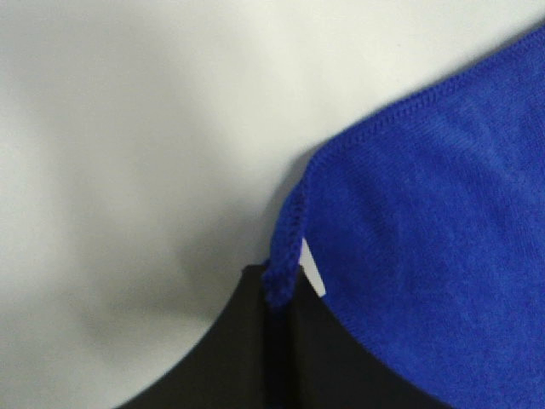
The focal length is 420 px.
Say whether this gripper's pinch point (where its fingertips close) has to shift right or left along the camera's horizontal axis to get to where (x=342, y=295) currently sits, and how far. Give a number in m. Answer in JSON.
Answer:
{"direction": "right", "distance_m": 0.024}

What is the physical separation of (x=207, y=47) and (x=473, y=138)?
0.316 feet

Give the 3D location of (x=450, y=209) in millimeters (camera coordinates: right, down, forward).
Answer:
(63, 8, 148)

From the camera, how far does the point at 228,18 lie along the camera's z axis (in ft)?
0.395

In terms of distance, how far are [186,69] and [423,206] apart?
8.9 centimetres

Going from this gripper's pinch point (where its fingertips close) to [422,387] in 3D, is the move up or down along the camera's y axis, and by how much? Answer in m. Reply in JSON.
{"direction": "down", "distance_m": 0.040}

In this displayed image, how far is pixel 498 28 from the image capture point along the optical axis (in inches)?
6.08

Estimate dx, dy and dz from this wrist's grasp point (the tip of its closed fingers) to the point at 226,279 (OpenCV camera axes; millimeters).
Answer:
(-13, -4, 3)

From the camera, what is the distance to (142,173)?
0.376ft

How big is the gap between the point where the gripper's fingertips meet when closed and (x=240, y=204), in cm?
2.8

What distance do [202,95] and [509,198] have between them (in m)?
0.117

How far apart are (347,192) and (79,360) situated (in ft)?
0.294

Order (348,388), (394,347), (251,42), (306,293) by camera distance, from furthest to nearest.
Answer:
(394,347)
(251,42)
(306,293)
(348,388)

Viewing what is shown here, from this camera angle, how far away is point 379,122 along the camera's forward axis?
5.38 inches

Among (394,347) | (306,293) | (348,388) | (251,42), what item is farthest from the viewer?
(394,347)

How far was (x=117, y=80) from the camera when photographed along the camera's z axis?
0.111 meters

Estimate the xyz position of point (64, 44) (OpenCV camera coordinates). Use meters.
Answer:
(-0.052, -0.035, 0.107)

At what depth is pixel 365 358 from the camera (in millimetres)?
74

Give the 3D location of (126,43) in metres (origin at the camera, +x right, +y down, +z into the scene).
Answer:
(-0.038, -0.038, 0.112)

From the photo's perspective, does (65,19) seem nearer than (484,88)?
Yes

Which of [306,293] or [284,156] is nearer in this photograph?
[306,293]

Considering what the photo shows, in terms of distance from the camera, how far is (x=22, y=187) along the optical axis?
0.105 metres

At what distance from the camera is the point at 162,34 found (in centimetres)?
11.5

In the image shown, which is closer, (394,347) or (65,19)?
(65,19)

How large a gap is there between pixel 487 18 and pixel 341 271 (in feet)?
0.344

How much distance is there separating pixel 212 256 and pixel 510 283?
11.4 cm

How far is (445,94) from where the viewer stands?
14.5 cm
